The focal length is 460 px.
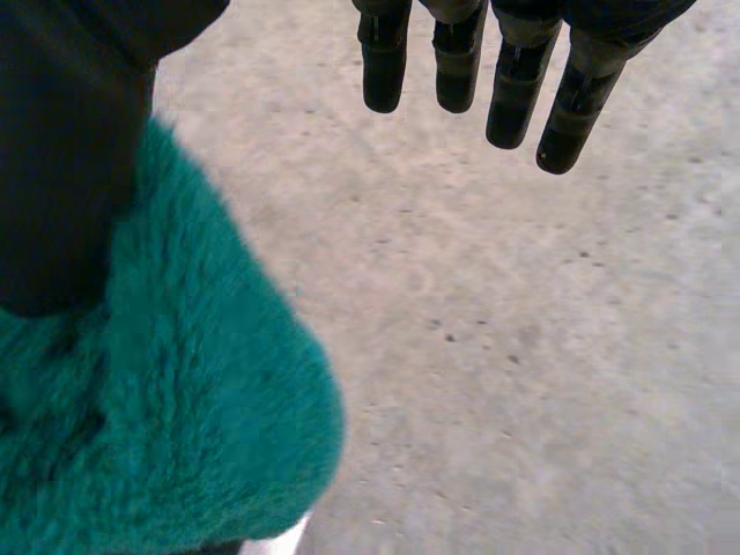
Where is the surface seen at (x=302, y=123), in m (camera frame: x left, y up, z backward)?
(0.076, 0.179, -0.542)

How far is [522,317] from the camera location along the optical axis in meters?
0.508

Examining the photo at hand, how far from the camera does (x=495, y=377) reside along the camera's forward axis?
503 mm

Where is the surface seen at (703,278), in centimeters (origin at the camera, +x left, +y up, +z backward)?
(-37.7, -0.5, -50.4)

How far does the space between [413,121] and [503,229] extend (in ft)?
0.538

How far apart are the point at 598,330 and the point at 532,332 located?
0.239 ft

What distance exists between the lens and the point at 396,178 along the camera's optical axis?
0.530 meters

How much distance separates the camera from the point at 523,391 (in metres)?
0.500

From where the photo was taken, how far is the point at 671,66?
52.9cm

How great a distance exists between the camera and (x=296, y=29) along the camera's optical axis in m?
0.553

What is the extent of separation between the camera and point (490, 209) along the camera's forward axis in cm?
52.2

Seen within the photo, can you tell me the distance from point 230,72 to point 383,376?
1.334ft

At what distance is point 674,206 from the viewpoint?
51.3 cm

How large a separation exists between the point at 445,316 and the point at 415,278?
5.4 cm

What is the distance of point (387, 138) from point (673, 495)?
502 mm

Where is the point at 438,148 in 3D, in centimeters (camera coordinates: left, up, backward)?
(-8.5, 14.6, -53.2)

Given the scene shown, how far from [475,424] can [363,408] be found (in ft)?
0.408

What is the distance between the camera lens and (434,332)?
0.511 metres
